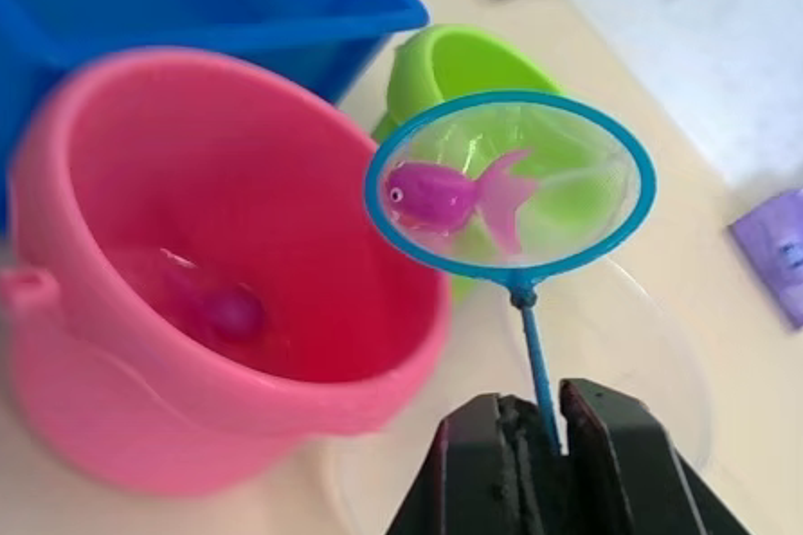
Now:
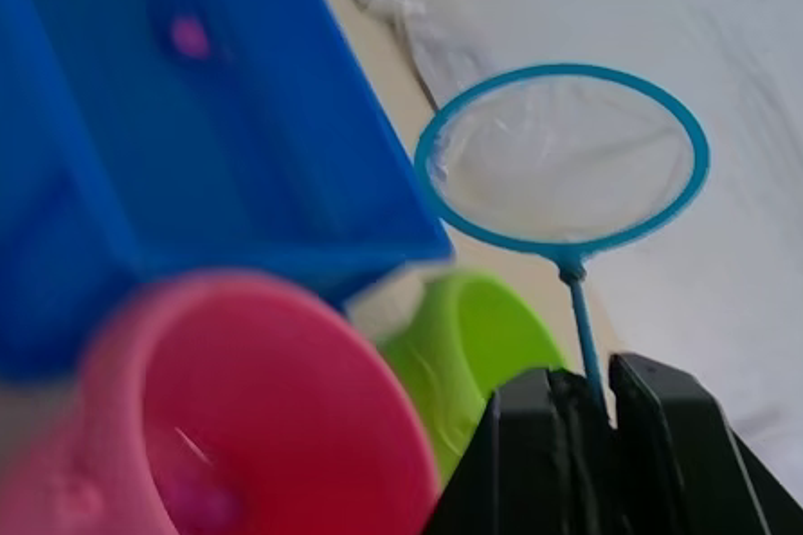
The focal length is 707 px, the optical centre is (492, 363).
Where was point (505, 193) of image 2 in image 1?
out of view
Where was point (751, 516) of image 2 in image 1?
on the gripper
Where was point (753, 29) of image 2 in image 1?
out of view
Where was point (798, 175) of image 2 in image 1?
out of view
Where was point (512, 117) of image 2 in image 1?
out of view
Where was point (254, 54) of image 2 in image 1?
out of view
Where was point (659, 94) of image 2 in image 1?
out of view
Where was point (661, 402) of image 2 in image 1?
on the gripper
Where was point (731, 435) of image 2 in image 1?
on the gripper
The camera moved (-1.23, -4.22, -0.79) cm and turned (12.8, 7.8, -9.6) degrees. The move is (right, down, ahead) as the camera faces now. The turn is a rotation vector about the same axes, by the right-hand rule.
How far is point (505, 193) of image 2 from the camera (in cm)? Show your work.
Match in image 1: out of view, so can't triangulate
Estimated depth ≈ 17.8 cm
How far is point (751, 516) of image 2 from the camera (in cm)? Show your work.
Match in image 1: it moves with the camera, so can't triangulate
Estimated depth ≈ 6.3 cm
